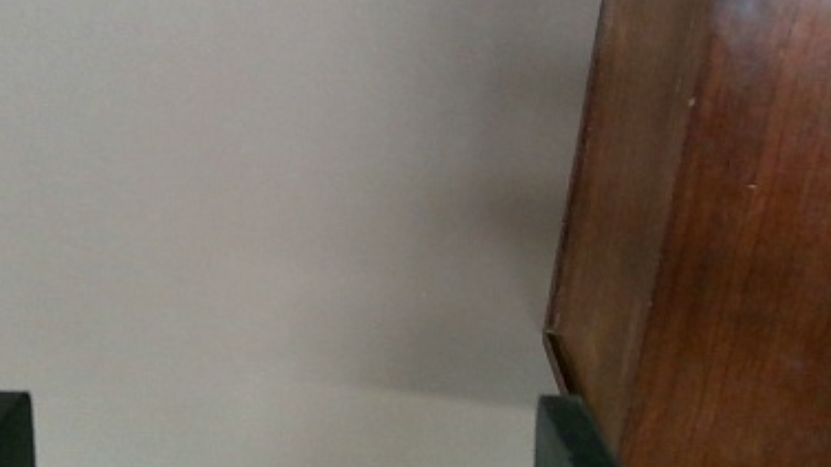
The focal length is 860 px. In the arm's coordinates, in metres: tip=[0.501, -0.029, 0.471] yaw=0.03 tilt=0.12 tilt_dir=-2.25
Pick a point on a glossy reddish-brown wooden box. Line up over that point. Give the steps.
Glossy reddish-brown wooden box: at (794, 316)
Going straight down, the gripper lands at: (373, 88)
Offset right in the image ≈ 0.217 m
Offset up in the image ≈ -0.088 m
Image right, in the arm's axes = (cos(yaw), sin(yaw)) = (cos(0.03), sin(0.03)) = (1.000, 0.030)
Image up, in the arm's axes = (-sin(yaw), cos(yaw)) = (-0.030, 1.000)
Move = offset right × image right + offset up × image up = 0.217 × (1.000, 0.030) + (-0.088) × (-0.030, 1.000) = (0.220, -0.081) m
Goal = tip + move = (0.501, -0.029) + (0.220, -0.081) = (0.721, -0.110) m
Distance to move = √(0.220² + (-0.081)²) = 0.234 m
Lined up before the move (within 0.02 m)? 0.234 ≥ 0.02, so no
